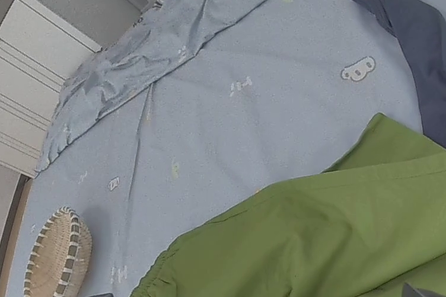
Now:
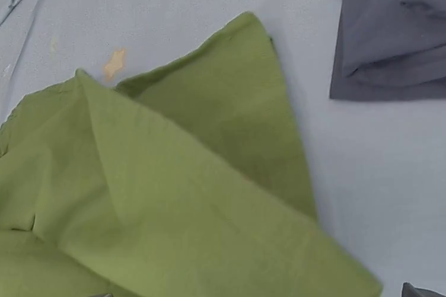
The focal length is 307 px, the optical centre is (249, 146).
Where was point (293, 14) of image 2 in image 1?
hidden
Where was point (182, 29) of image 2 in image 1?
hidden
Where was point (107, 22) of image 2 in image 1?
[237, 164]
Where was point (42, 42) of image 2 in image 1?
[159, 168]
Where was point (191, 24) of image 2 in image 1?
hidden
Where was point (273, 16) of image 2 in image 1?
hidden
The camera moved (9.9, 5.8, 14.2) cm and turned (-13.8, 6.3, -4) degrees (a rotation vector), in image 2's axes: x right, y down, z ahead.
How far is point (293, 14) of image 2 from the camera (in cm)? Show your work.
In image 1: hidden, so can't triangulate
Depth by eye: about 19.8 cm
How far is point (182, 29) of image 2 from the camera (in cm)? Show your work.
In image 1: hidden, so can't triangulate
Depth by eye: about 25.1 cm
